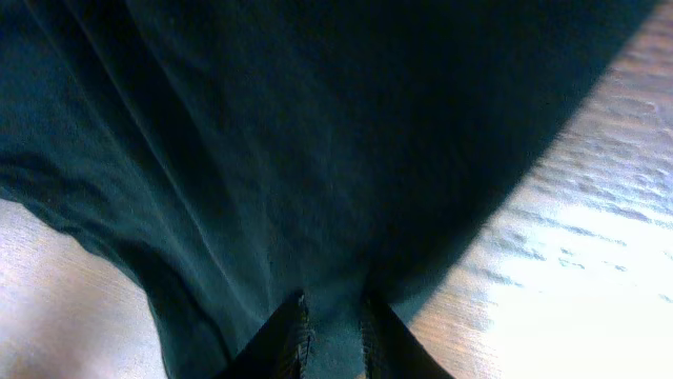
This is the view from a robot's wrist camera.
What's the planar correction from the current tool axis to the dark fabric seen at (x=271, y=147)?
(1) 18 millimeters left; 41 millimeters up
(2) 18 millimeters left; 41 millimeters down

1

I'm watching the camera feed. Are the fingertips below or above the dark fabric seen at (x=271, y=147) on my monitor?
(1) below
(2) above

1

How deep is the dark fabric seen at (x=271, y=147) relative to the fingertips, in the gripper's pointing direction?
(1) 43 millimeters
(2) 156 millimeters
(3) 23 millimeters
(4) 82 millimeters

3

